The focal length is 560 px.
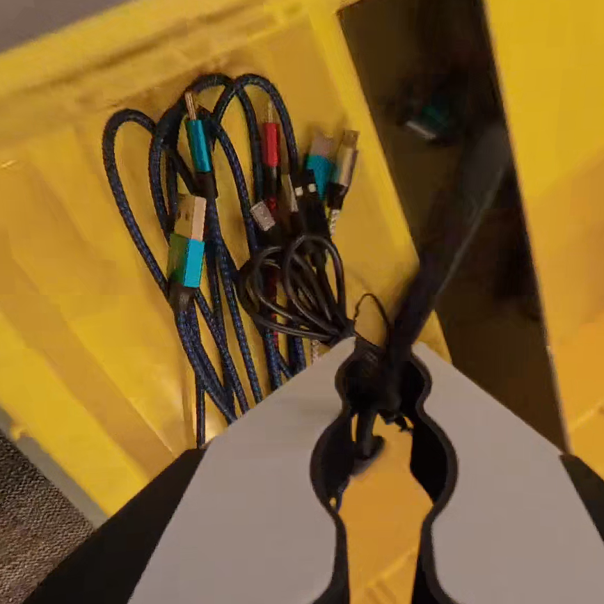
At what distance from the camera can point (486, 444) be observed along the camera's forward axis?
0.090 metres

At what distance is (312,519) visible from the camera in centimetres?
7.8

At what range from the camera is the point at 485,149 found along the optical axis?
0.165 meters

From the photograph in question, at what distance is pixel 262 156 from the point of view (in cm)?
20.9

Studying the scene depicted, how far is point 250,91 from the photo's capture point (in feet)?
0.679

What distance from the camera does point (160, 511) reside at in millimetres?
82

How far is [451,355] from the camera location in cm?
26.0

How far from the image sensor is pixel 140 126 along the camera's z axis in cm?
19.8

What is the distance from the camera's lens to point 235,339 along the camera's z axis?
0.741 feet
